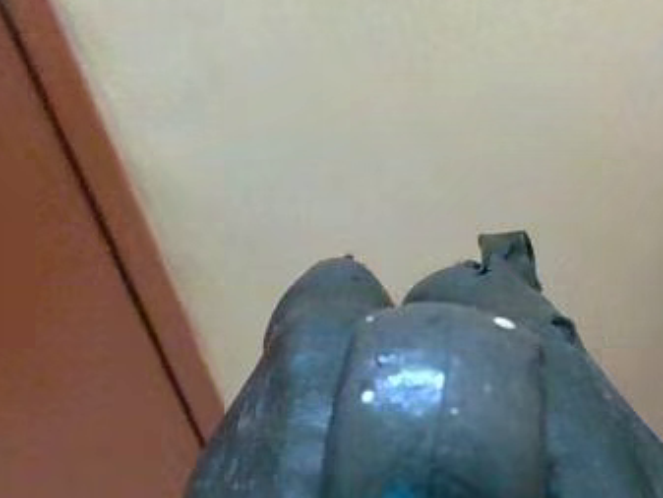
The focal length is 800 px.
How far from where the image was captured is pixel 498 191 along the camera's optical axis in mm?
593

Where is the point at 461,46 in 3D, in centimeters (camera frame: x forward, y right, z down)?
(54.6, 9.0, -13.9)

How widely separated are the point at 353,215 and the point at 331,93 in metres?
0.097

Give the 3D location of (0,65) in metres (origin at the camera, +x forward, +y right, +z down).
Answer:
(0.562, -0.230, -0.128)

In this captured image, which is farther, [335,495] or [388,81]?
[388,81]

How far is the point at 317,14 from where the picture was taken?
54.0cm

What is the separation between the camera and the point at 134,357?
2.255 ft

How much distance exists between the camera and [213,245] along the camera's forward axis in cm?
63.2

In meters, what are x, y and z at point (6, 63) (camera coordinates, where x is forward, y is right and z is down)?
(0.562, -0.226, -0.129)

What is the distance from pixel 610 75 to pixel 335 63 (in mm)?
193

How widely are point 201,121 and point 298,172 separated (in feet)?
0.260

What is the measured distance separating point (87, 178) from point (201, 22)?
6.03 inches

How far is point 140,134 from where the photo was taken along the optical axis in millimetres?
589

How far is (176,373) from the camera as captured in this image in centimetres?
69.2

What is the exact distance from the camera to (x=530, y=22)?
0.538 m

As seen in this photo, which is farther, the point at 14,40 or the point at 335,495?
the point at 14,40

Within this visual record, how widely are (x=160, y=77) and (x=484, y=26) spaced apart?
0.229 meters

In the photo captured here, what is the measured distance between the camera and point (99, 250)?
64.1 cm

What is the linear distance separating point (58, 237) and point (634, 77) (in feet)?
1.469

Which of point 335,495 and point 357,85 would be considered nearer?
point 335,495

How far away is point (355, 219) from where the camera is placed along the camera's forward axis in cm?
61.1
